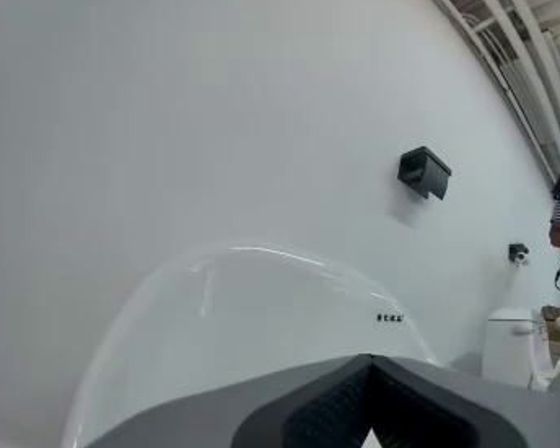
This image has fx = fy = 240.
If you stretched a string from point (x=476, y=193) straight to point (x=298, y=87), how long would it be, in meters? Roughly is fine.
~0.95 m

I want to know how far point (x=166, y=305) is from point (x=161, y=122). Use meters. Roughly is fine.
~0.45 m

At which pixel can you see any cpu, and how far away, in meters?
I can't find the cpu in this picture.

